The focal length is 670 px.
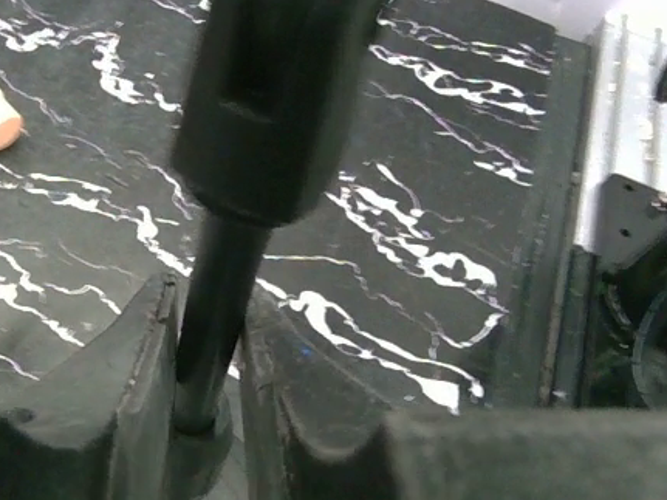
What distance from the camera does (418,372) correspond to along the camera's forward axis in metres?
0.359

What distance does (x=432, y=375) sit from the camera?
14.20 inches

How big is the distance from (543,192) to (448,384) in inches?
6.42

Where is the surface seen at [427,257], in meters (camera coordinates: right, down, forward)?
(0.052, 0.004, 0.400)

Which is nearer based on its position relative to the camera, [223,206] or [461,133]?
[223,206]

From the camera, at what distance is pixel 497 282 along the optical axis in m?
0.406

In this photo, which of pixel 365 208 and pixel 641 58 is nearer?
pixel 365 208

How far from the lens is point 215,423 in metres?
0.125

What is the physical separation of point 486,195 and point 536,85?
4.99 inches

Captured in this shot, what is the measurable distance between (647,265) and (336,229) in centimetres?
16.8

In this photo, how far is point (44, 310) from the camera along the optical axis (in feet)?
1.024

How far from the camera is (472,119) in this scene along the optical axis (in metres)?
0.476

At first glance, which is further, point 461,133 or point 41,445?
point 461,133

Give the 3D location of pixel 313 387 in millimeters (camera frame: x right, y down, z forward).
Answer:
(-3, 18, 88)

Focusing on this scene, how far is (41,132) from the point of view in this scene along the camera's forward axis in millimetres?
365

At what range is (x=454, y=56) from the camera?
510mm

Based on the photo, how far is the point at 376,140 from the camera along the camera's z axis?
1.443ft

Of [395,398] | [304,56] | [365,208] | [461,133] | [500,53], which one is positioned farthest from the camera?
[500,53]

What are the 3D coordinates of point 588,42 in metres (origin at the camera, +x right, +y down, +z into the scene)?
(0.211, -0.175, 0.595)

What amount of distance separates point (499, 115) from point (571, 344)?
0.558 ft

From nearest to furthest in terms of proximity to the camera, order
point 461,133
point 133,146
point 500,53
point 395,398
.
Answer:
point 395,398
point 133,146
point 461,133
point 500,53

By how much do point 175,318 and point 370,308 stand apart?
26.0cm

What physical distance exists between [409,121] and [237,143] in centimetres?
38.7
